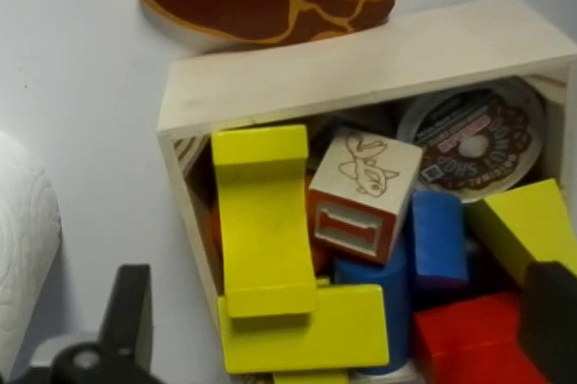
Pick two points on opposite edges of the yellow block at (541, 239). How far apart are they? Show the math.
Actual size ≈ 2.7 cm
Endpoints: (495, 256), (572, 229)
Size in pixels = √((572 − 495)² + (256 − 229)²) = 82 px
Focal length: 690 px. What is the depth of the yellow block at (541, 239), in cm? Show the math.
Distance from the camera = focal length × actual size / size in pixels = 690 × 2.7 / 82 = 22.7 cm
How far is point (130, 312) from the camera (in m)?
0.132
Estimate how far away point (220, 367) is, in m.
0.365
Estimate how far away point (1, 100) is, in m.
0.283
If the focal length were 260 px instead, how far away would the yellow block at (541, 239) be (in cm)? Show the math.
Distance from the camera = focal length × actual size / size in pixels = 260 × 2.7 / 82 = 8.6 cm
